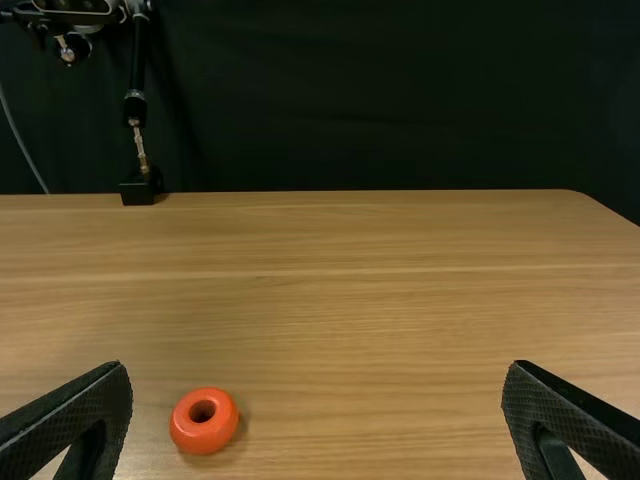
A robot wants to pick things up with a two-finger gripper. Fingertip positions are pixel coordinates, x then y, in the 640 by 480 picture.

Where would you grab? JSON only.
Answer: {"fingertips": [[155, 446], [254, 411]]}

